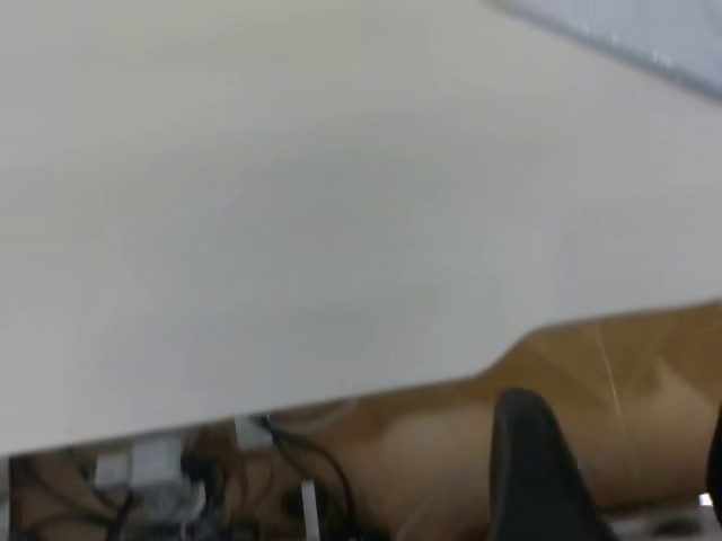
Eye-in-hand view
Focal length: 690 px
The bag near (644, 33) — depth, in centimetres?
49.3 centimetres
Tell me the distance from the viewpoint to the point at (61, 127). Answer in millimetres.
486 millimetres
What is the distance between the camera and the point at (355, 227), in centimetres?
46.9 centimetres
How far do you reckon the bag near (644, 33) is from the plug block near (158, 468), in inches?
36.5 inches
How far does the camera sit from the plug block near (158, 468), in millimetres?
1094 millimetres
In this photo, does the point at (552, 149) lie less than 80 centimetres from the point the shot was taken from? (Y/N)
Y
